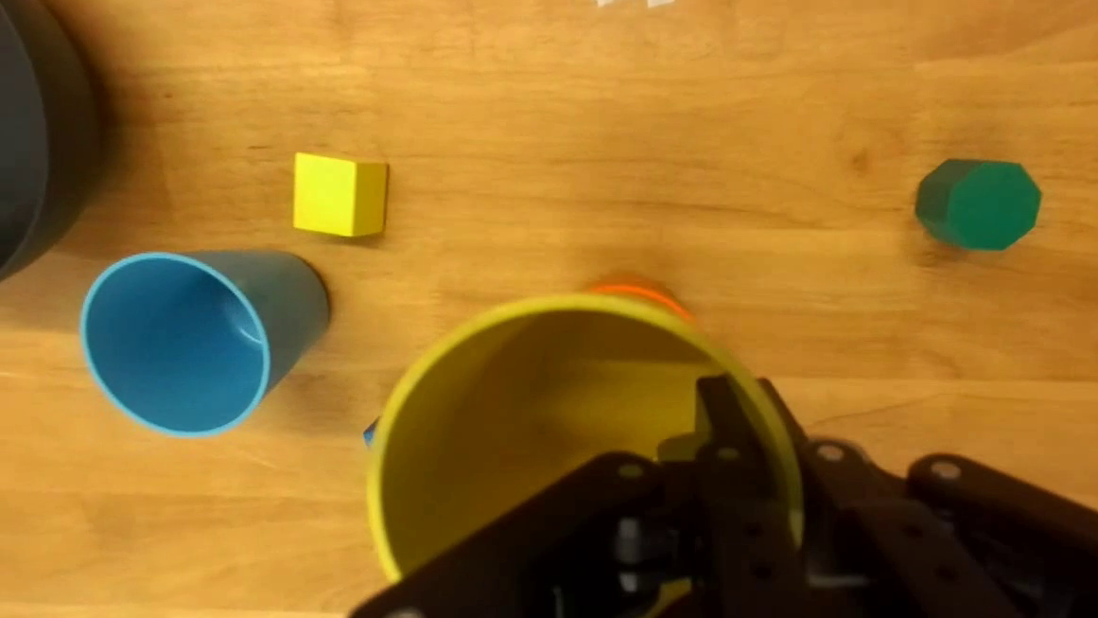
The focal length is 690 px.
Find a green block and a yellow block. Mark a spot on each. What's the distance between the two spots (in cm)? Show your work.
Green block: pixel (977, 195), depth ≈ 29.4 cm
Yellow block: pixel (338, 185), depth ≈ 31.5 cm
Offset across the image ≈ 27.9 cm
Depth offset = 31.5 − 29.4 = 2.1 cm
Total distance = √(offset across the image² + depth offset²) = √(27.9² + 2.1²) = 28.0 cm
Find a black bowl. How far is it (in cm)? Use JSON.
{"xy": [48, 102], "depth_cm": 27.9}
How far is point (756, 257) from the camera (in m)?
0.345
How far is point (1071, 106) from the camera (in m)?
0.318
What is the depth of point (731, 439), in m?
0.135
